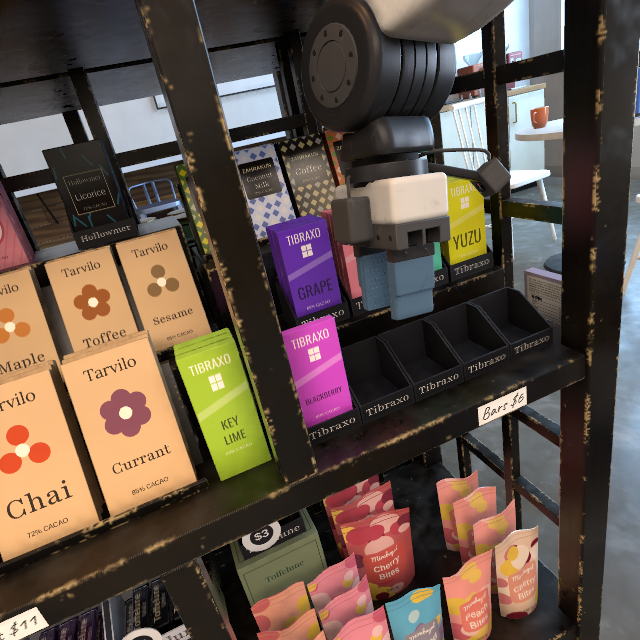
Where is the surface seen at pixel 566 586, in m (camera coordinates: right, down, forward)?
(0.411, 0.444, 0.761)

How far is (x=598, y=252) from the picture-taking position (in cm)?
50.8

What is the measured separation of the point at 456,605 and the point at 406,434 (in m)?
0.429

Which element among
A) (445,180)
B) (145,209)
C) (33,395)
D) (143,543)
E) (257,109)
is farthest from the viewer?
(257,109)

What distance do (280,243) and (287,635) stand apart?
593 mm

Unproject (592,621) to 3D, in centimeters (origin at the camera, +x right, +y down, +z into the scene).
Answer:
(46.3, 51.3, 77.7)

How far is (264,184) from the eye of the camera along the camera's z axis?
0.697 m

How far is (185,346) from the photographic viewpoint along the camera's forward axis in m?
0.457

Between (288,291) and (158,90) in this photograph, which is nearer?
(288,291)

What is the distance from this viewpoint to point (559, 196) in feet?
12.919

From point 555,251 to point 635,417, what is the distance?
1632 mm

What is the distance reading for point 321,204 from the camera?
0.724 m

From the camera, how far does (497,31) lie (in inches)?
22.22

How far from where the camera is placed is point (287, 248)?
1.853 ft

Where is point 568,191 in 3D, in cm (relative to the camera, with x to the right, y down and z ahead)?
(27.7, -14.3, 51.0)

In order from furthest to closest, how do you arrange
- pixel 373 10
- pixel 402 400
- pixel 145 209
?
pixel 145 209 → pixel 402 400 → pixel 373 10

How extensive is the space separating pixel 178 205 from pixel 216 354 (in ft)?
10.546

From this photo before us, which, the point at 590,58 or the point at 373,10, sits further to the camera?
the point at 590,58

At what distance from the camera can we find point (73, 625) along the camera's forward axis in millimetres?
803

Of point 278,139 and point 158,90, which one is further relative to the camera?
point 278,139

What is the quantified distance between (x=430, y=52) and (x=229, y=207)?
0.615ft

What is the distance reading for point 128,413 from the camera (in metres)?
0.480

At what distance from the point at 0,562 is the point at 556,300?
0.731m
